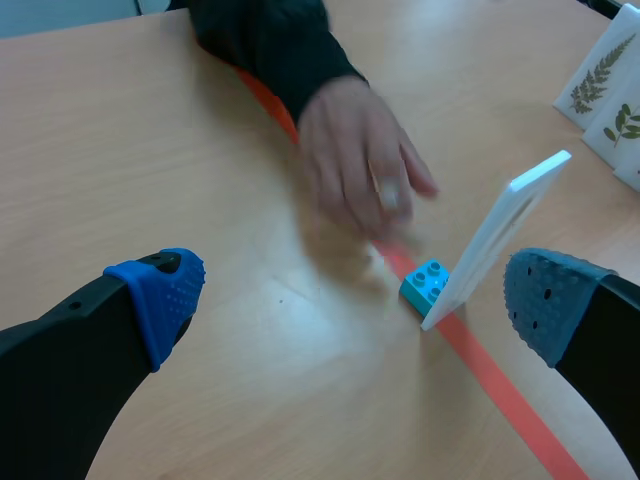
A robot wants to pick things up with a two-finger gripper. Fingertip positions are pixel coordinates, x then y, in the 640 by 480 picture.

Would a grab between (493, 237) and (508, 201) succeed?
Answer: No

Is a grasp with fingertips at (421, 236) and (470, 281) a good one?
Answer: No

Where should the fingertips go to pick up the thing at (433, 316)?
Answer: [[488, 193], [534, 233]]

